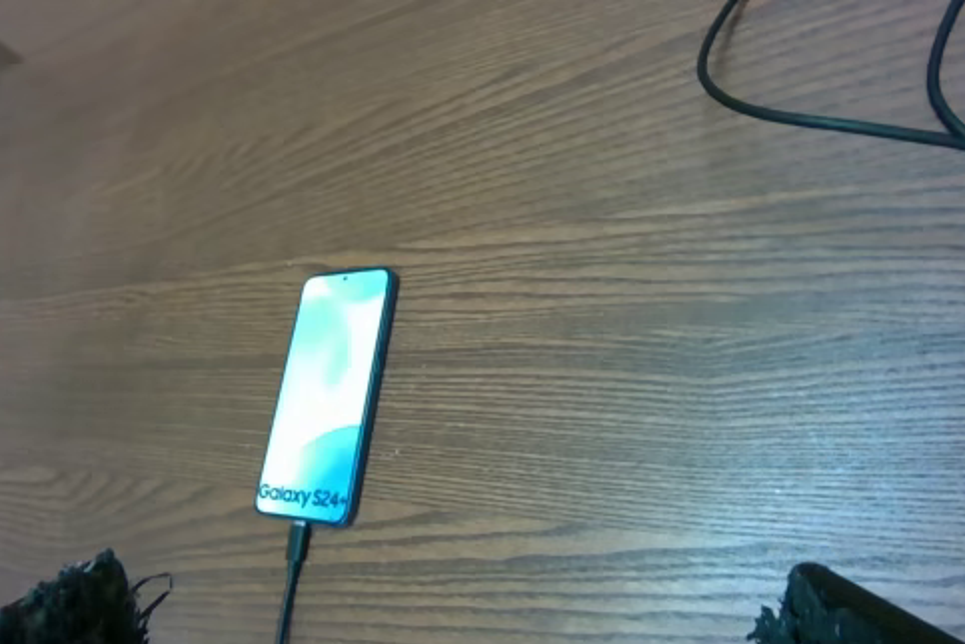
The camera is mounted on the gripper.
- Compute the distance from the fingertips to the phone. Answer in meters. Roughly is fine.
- 0.31 m.
